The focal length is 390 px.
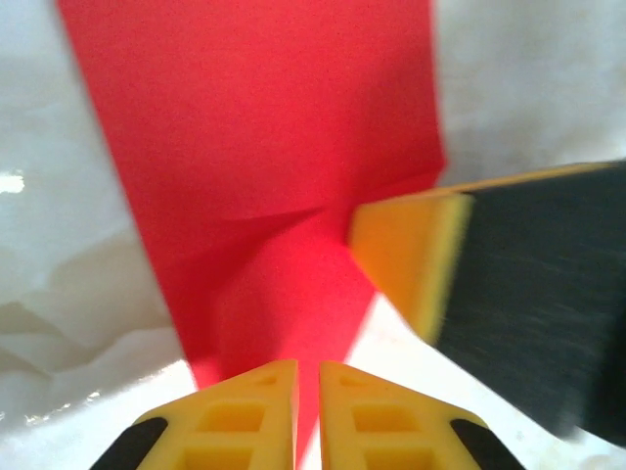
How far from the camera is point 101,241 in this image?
0.282 feet

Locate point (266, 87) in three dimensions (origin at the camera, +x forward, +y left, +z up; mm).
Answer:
(95, 10, 37)

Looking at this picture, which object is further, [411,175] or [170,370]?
[411,175]

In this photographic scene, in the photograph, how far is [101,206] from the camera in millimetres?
84

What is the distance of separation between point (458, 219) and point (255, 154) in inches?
2.04

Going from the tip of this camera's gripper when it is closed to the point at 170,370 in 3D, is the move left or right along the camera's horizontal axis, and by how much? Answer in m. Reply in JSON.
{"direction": "left", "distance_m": 0.037}

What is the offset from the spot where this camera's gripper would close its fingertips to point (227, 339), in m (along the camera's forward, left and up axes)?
(0.012, 0.023, 0.006)

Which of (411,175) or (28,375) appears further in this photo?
(411,175)

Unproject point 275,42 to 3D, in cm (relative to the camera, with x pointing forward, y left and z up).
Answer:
(9.3, 0.8, 4.8)

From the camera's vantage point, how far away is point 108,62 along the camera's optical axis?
0.079 m

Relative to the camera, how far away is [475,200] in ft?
0.232

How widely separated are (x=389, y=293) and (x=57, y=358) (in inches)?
3.08

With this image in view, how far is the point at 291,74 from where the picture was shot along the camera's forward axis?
0.319 feet

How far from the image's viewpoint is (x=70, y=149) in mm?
79

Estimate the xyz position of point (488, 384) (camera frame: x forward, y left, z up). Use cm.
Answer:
(7.6, -3.6, -2.9)

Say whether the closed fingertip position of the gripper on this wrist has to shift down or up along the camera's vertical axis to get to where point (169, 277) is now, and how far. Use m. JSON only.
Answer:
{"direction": "up", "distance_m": 0.025}

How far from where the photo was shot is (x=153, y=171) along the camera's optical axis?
8.8 cm

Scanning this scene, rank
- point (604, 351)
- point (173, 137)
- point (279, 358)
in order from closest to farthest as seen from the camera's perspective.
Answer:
point (604, 351), point (173, 137), point (279, 358)

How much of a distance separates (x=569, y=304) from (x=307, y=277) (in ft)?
0.214

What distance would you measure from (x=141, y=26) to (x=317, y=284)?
7.8cm

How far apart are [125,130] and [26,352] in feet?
0.176

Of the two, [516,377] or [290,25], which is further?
[290,25]

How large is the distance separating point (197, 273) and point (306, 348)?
1.69 inches

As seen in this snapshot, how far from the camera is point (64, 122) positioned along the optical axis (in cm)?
7.8

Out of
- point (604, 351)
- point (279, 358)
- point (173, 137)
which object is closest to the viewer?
point (604, 351)

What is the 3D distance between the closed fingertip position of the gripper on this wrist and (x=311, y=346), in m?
0.026

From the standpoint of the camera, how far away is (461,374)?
160 millimetres
